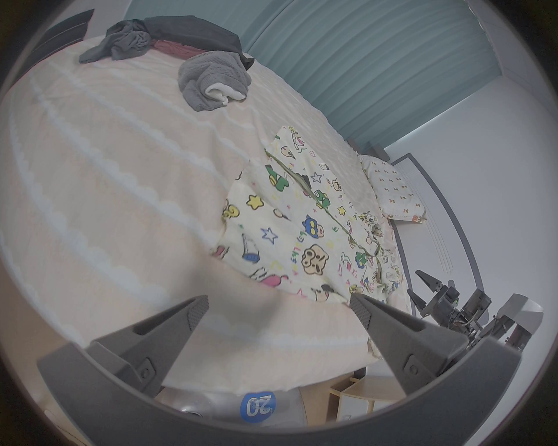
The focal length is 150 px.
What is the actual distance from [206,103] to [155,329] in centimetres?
33.0

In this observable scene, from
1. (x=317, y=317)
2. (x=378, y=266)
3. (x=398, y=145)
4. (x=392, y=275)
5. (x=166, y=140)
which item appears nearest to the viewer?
(x=166, y=140)

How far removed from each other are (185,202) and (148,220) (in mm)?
42

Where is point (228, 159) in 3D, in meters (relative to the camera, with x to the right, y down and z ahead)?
(-0.073, -0.094, 0.206)

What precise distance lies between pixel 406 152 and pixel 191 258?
1.823 m

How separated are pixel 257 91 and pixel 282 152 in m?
0.348

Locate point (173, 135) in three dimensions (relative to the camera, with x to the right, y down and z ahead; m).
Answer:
(-0.143, -0.119, 0.162)

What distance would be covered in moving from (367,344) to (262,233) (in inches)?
13.11

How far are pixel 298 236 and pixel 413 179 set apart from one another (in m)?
1.381

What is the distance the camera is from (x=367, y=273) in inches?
13.69

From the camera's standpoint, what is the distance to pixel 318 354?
0.165 meters

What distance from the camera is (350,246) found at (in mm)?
339

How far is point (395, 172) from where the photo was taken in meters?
1.047

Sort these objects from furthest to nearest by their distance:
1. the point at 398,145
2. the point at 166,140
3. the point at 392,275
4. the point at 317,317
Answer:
the point at 398,145
the point at 392,275
the point at 317,317
the point at 166,140

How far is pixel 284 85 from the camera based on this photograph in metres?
0.758

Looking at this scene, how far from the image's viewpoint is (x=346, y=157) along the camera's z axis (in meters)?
0.792

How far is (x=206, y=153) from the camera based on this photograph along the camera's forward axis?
0.185 metres

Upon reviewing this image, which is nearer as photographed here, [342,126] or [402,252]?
[402,252]

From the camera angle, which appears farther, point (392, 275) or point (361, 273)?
point (392, 275)

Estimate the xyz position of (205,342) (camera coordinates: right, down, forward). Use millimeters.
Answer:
(-63, 105, 102)

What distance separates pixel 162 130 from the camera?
6.00 inches

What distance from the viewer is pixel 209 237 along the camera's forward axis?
14.5 cm

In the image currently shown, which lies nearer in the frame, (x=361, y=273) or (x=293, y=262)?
(x=293, y=262)
